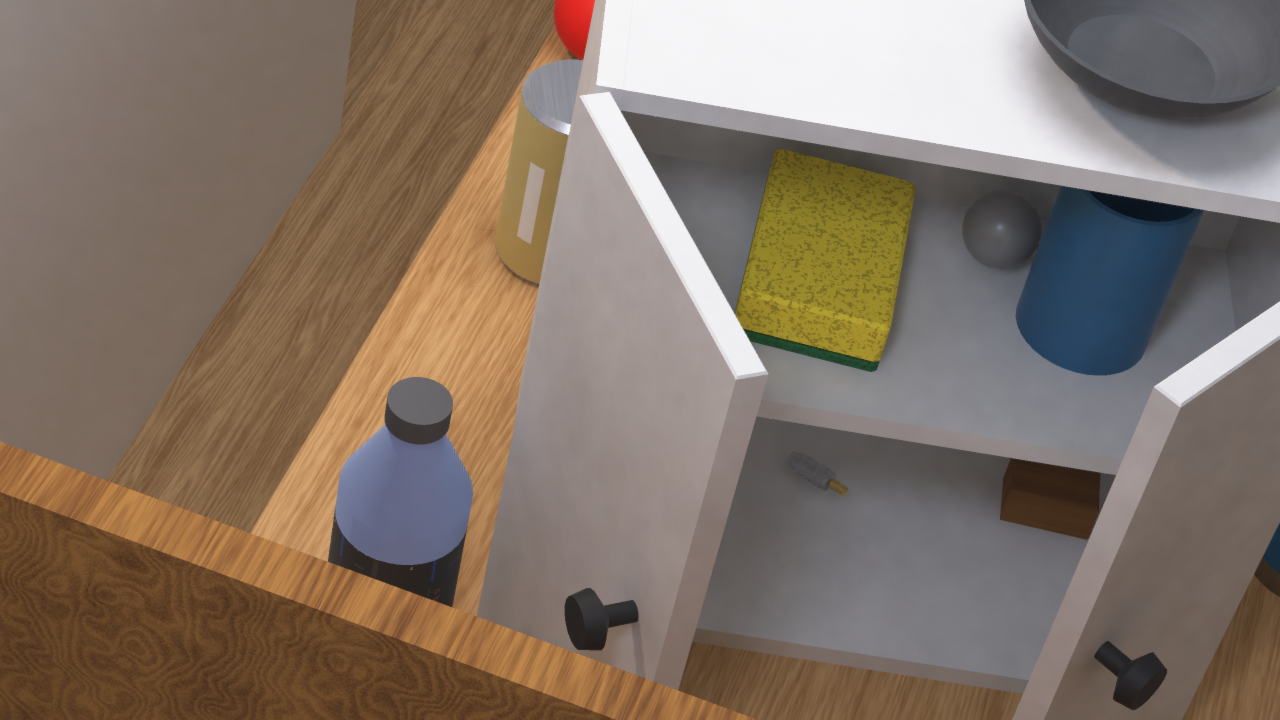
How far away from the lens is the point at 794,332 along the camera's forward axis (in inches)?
52.41

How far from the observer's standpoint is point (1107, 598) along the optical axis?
120.3 cm

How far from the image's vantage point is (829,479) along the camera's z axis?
1.511 m

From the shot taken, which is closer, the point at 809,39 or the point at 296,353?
the point at 809,39

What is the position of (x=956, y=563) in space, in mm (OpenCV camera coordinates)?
(170, 109, 1496)

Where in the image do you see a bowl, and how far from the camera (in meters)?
(1164, 52), 1.267 meters

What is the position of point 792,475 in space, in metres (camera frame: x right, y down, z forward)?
(0.083, 0.063, 1.522)

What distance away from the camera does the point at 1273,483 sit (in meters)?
1.283

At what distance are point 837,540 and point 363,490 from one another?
31.7 centimetres

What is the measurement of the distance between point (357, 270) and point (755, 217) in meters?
1.318

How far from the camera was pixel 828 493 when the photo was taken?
1.516 meters

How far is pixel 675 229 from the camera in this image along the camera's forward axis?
1.132 meters

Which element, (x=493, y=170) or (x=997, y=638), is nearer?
(x=997, y=638)

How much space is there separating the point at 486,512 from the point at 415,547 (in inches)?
7.70

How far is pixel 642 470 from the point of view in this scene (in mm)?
1183

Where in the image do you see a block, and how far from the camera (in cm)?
(1050,497), 150.7 cm

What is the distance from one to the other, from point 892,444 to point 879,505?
4.8cm

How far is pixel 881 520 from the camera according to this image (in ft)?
4.950

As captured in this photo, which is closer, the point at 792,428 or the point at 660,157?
the point at 660,157
